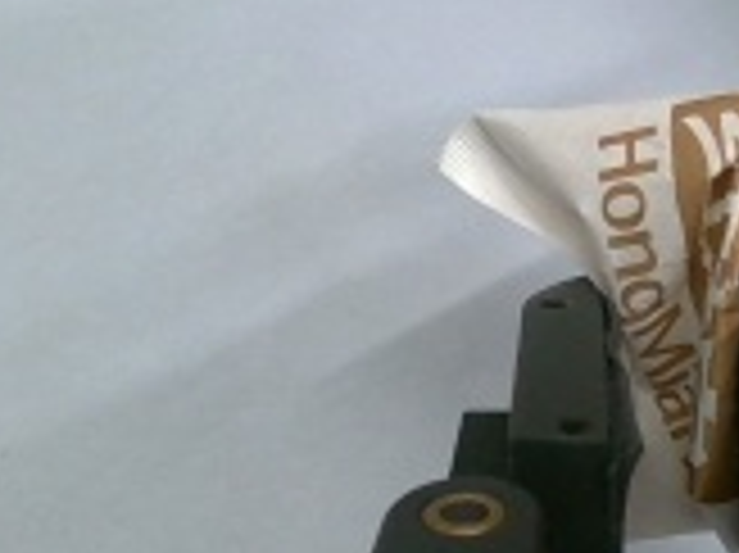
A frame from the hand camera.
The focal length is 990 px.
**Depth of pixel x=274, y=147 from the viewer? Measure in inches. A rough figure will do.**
about 6 inches

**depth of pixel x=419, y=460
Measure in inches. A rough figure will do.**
about 5 inches

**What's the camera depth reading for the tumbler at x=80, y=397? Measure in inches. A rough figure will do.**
not in view

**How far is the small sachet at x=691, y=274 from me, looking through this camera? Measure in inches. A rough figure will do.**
about 3 inches

